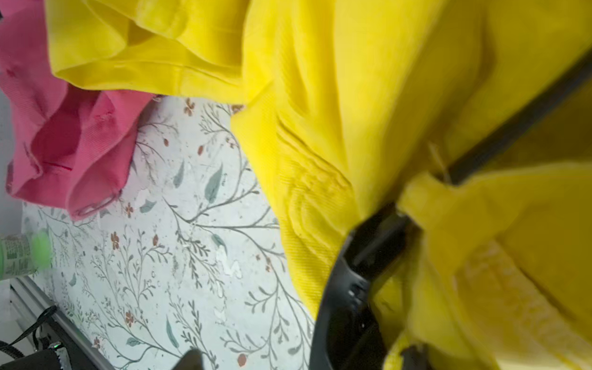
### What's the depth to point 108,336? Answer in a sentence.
Point 108,336 sits 14.3 inches from the camera.

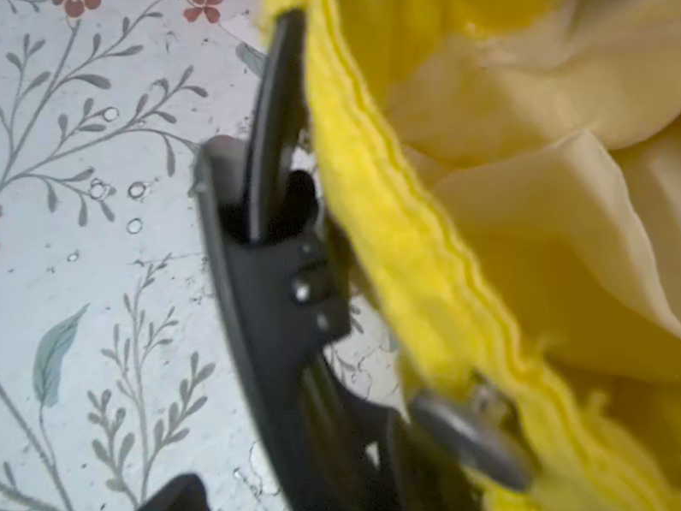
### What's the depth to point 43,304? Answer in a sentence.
Point 43,304 sits 8.5 inches from the camera.

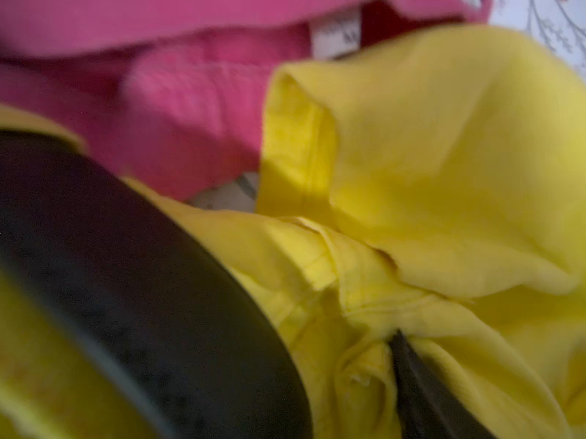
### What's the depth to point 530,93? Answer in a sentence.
Point 530,93 sits 3.0 inches from the camera.

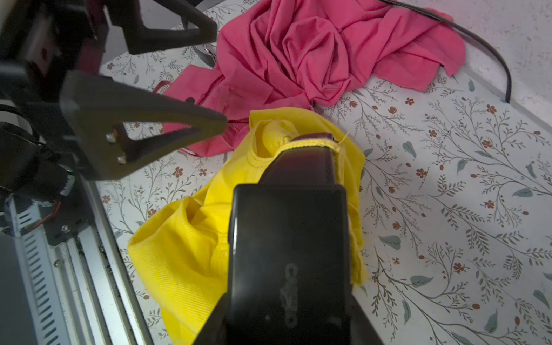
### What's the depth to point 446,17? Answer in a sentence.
Point 446,17 sits 18.7 inches from the camera.

